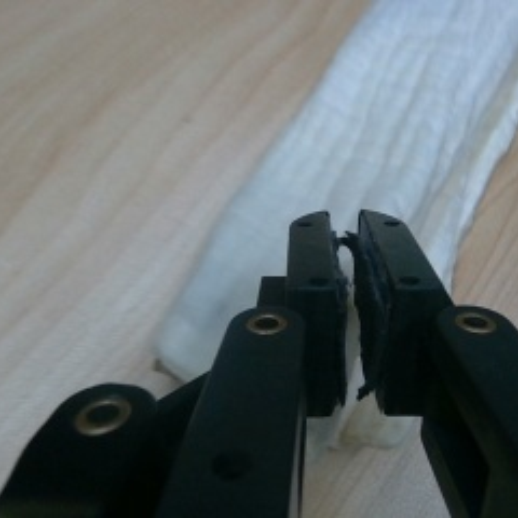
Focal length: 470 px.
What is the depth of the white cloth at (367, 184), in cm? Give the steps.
Physical size ≈ 7.6 cm
Endpoints: (287, 127), (455, 248)
Size in pixels = √((455 - 287)² + (248 - 127)²) = 207 px
Distance = focal length × physical size / size in pixels = 470 × 7.6 / 207 = 17.3 cm
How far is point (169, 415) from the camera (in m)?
0.064
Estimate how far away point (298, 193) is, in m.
0.165
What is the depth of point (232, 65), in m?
0.190
